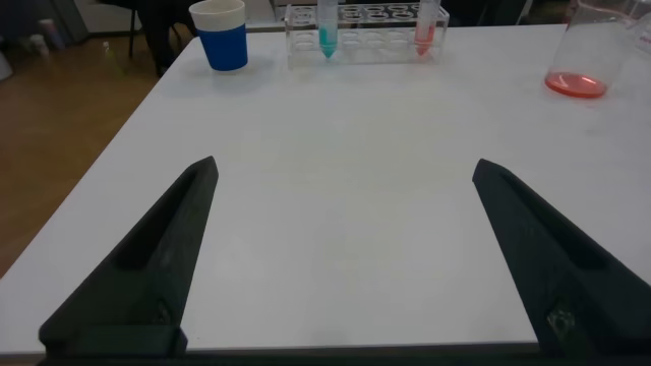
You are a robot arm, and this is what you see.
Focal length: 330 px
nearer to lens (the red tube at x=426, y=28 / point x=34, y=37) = The red tube at x=426, y=28.
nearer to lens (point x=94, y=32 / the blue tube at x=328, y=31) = The blue tube at x=328, y=31.
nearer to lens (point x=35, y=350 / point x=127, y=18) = Point x=35, y=350.
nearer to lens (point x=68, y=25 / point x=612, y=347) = Point x=612, y=347.
